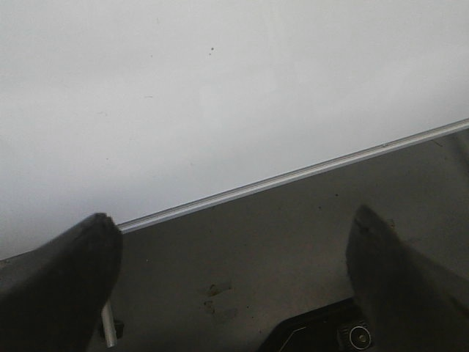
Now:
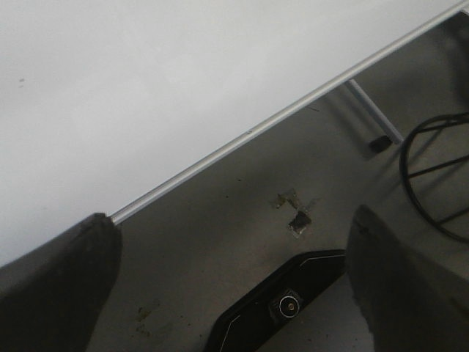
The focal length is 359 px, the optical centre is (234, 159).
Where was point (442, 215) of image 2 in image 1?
out of view
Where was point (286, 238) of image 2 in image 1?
hidden
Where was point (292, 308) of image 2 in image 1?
[363, 340]
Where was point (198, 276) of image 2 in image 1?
[272, 274]
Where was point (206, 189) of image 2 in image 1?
[301, 194]
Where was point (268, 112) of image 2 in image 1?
[413, 132]
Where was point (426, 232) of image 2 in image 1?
out of view
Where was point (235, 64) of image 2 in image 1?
[399, 76]
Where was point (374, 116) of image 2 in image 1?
out of view
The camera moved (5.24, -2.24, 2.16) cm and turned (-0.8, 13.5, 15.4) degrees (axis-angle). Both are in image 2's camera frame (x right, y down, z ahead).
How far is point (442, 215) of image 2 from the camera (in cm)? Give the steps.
Same point in image 1: out of view, so can't triangulate
Depth ≈ 118.7 cm
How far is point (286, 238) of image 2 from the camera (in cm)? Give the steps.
Same point in image 1: hidden, so can't triangulate
Depth ≈ 110.0 cm
